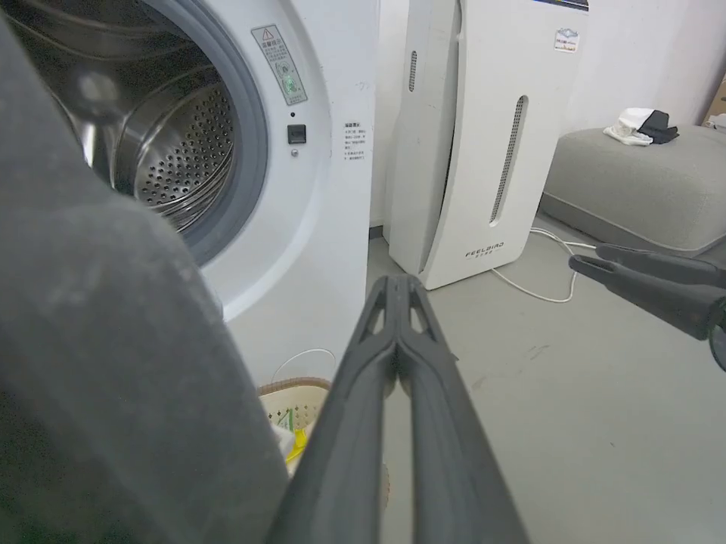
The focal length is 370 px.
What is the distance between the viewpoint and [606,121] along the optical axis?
1275 millimetres

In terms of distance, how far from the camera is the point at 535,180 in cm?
91.3

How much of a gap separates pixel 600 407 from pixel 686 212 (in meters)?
0.607

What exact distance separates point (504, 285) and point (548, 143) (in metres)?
0.402

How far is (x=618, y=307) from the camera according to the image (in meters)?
0.961

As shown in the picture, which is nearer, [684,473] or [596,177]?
[684,473]

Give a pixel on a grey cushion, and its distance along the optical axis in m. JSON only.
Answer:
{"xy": [650, 181], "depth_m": 0.939}

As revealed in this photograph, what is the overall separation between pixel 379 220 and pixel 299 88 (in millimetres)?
792

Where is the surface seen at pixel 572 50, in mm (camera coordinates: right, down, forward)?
(452, -484, 733)

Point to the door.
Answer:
(38, 301)

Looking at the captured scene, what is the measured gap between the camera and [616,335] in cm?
86.7

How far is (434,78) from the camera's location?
2.377 ft

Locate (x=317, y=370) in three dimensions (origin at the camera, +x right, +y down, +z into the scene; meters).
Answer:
(-0.079, 0.170, 0.653)

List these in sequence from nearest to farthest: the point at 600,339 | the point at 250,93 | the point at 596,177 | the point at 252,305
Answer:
the point at 250,93, the point at 252,305, the point at 600,339, the point at 596,177

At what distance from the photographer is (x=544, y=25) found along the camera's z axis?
671mm

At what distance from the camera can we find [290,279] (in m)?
0.525

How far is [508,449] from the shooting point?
62.0cm

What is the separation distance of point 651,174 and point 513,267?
0.464m

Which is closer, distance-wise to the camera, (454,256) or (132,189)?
(132,189)
